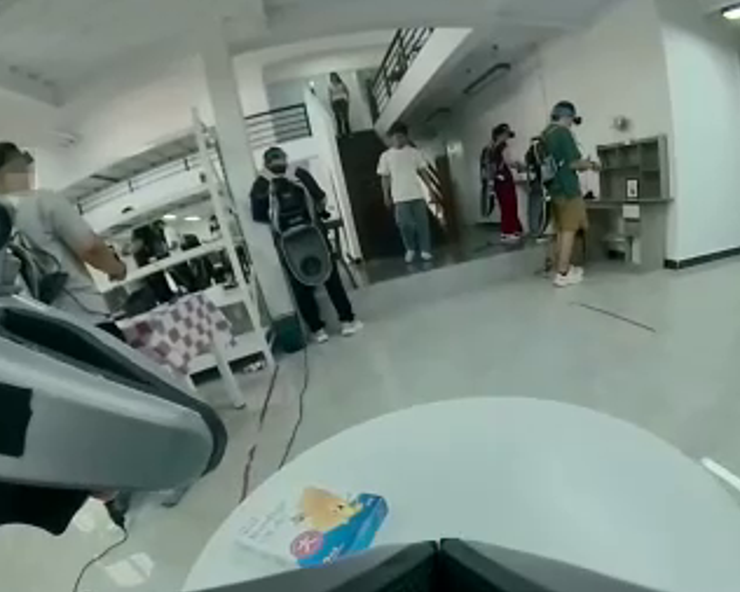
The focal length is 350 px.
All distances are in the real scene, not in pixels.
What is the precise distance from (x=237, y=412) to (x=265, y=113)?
24.985ft

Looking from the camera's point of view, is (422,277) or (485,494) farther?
(422,277)

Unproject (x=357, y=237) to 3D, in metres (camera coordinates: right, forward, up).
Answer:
(-0.189, 5.204, 0.837)

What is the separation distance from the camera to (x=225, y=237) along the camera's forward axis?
246.1 cm

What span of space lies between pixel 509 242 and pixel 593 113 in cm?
167.6

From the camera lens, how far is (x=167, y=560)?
1003mm

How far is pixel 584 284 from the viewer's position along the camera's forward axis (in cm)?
272.0

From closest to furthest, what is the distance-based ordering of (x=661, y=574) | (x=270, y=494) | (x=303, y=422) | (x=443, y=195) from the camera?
(x=661, y=574) → (x=270, y=494) → (x=303, y=422) → (x=443, y=195)

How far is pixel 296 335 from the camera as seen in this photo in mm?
2859

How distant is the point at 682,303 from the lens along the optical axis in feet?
6.174

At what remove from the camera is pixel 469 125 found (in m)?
5.663

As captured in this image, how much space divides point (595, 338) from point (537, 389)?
65.8 cm

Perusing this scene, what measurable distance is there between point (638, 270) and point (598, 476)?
3441mm

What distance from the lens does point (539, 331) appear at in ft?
6.685

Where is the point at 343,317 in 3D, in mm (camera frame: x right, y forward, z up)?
(-220, 2912, -167)

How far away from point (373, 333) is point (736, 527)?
2643 mm

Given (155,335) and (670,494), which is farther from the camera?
(155,335)

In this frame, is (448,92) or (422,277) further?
(448,92)

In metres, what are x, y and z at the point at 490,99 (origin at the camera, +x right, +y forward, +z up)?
(1.643, 4.893, 2.975)

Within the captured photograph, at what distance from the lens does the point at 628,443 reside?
0.886 ft

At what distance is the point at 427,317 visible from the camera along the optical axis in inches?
111.48

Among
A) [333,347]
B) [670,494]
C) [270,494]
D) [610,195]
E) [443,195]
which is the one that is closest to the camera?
[670,494]

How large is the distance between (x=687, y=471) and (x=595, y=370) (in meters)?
1.477
